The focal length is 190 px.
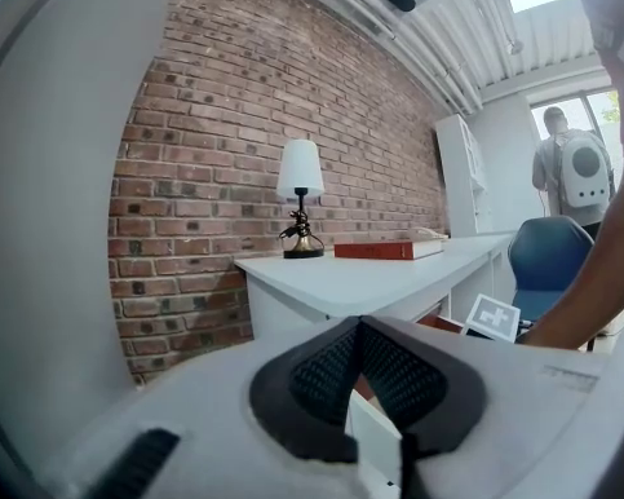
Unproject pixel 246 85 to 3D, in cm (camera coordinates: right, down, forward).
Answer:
(-30.8, -66.8, 65.5)

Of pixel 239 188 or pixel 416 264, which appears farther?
pixel 239 188

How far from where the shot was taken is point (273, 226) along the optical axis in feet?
2.477

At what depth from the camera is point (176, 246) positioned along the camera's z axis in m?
0.589

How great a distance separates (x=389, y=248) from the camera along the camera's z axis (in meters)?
0.401

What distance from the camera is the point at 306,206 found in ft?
2.722

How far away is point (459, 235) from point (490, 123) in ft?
6.676

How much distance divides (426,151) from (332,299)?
187.8 centimetres

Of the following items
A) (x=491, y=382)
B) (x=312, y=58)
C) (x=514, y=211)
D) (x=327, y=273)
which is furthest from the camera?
(x=514, y=211)

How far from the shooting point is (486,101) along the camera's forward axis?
1.629 m

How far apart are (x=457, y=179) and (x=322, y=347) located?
1.952 m

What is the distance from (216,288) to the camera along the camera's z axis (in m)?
0.655

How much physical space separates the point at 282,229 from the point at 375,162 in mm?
727

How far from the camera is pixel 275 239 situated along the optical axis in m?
0.763

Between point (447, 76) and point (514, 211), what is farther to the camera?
point (514, 211)

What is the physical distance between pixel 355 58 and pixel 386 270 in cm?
154.3

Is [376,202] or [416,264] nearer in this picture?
[416,264]

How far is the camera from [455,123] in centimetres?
129.5

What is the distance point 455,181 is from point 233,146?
5.835 ft

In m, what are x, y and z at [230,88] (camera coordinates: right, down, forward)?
(-0.358, -0.628, 0.626)

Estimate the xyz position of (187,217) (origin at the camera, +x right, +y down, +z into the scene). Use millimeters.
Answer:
(-410, -94, 604)

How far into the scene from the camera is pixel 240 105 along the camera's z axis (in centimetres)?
65.7

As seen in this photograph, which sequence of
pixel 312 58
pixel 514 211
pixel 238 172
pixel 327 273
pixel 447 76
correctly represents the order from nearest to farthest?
1. pixel 327 273
2. pixel 238 172
3. pixel 312 58
4. pixel 447 76
5. pixel 514 211
